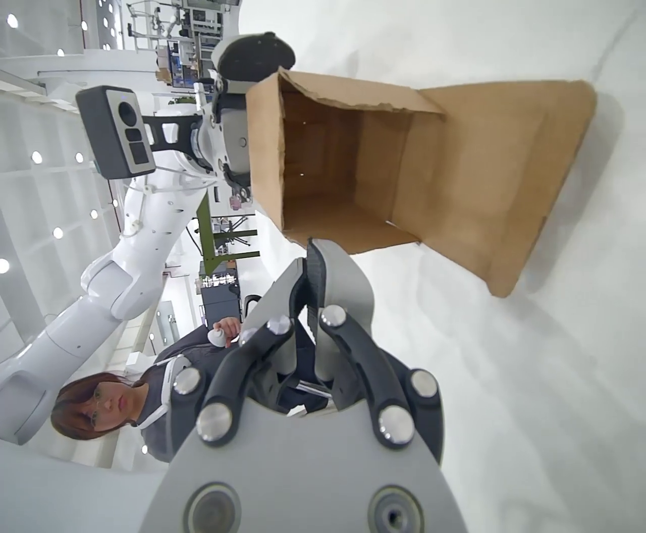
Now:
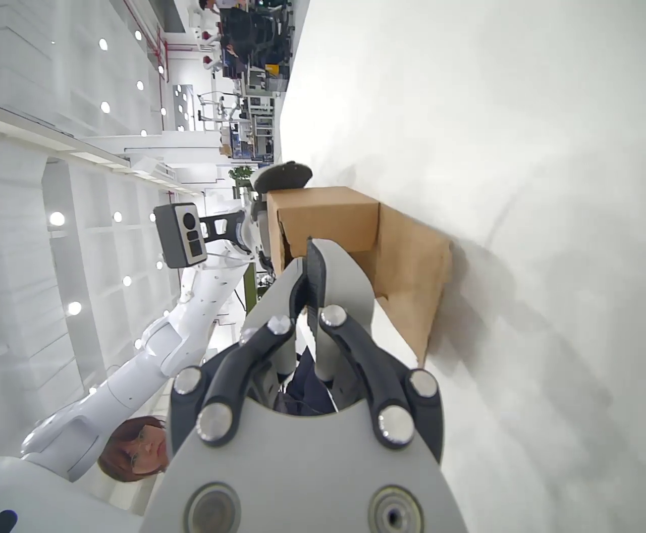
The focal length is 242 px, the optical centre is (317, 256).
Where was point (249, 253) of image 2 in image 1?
[209, 171]
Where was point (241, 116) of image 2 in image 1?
[182, 33]
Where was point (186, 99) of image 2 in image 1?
[112, 11]
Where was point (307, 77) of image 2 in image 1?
out of view
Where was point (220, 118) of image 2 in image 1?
[156, 34]
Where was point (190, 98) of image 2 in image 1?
[117, 9]
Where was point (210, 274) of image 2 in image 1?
[162, 198]
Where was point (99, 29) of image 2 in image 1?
out of view
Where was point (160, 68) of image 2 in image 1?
out of view
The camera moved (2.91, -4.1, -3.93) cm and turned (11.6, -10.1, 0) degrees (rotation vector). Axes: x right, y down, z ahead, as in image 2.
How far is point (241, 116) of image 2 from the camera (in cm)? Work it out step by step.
In image 1: (182, 33)
Lens distortion: too large to triangulate
Estimated depth ≈ 476.5 cm
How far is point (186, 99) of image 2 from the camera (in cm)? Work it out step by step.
In image 1: (112, 11)
Lens distortion: too large to triangulate
Estimated depth ≈ 591.1 cm
